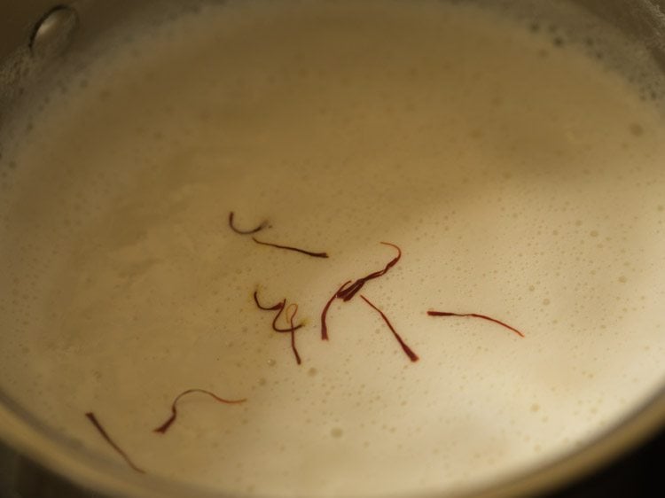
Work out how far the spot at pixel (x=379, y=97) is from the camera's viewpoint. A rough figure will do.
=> 38 centimeters from the camera.
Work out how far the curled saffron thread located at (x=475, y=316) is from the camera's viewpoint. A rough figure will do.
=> 33 centimeters from the camera.
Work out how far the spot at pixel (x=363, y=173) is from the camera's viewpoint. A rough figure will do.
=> 36 centimeters from the camera.
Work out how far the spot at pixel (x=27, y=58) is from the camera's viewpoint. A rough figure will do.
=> 39 centimeters from the camera.
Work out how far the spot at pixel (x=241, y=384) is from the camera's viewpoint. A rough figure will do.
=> 33 centimeters from the camera.
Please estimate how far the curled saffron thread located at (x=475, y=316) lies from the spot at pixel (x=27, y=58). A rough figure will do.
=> My estimate is 14 centimeters.
